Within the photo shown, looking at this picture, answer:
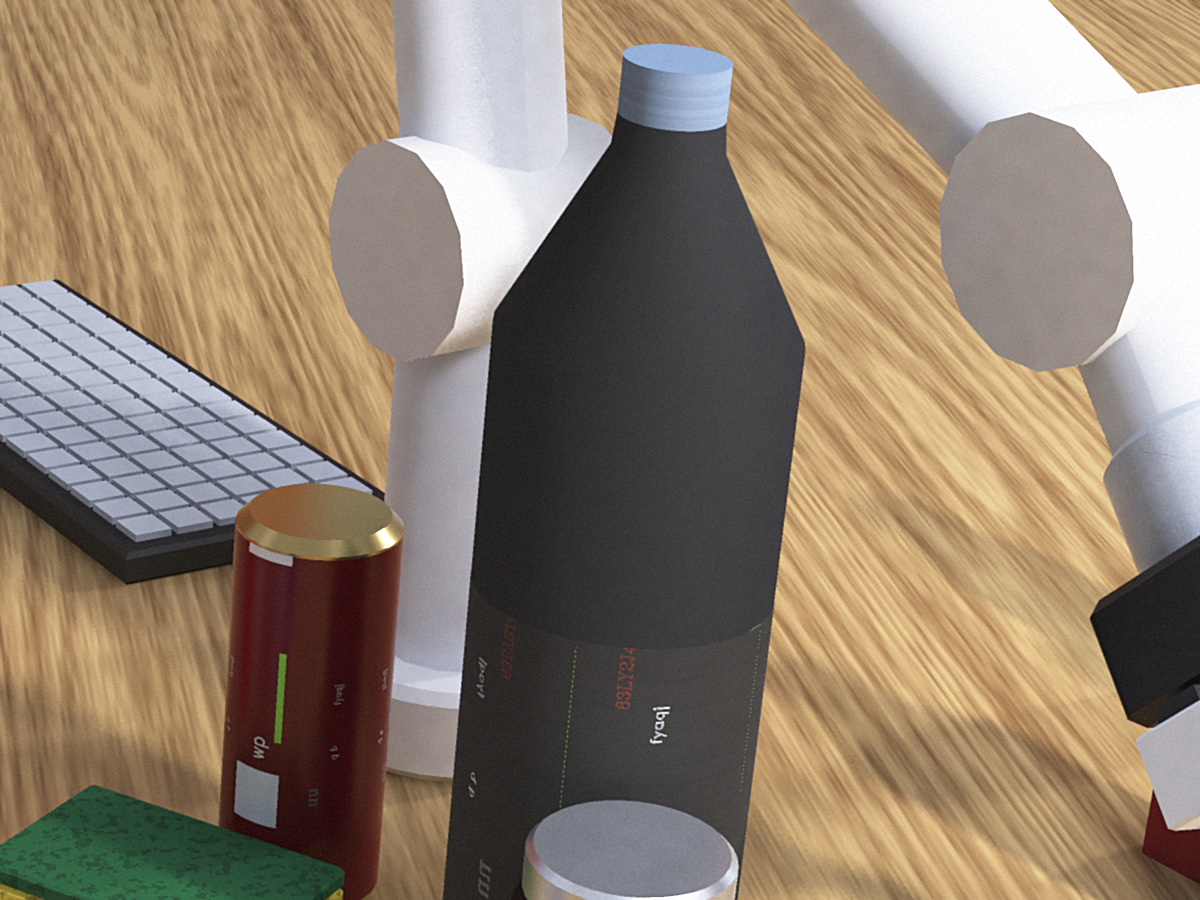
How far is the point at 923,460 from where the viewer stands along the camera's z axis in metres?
1.471

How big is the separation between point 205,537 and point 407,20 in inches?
11.27

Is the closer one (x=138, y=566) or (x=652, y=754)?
(x=652, y=754)

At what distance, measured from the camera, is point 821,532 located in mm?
1380

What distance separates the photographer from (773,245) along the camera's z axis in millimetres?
1749

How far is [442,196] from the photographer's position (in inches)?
41.65

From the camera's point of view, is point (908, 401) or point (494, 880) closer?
point (494, 880)

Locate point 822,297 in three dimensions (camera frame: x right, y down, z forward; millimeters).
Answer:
(116, -79, 1675)

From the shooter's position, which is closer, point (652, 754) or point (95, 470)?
point (652, 754)

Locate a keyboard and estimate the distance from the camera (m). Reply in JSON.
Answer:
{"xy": [133, 439], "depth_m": 1.360}

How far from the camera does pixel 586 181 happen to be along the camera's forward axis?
0.883 metres

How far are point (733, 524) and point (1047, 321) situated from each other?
116mm

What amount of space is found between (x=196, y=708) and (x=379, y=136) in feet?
2.474

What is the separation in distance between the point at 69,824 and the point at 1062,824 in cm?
35.8

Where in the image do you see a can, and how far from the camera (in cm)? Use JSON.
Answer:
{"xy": [312, 674], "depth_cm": 100.2}

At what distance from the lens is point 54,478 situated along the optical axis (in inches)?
51.90

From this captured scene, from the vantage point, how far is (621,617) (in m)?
0.884

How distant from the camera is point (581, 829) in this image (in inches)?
34.56

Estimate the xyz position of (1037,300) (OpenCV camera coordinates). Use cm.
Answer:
(12.6, -4.3, 92.7)
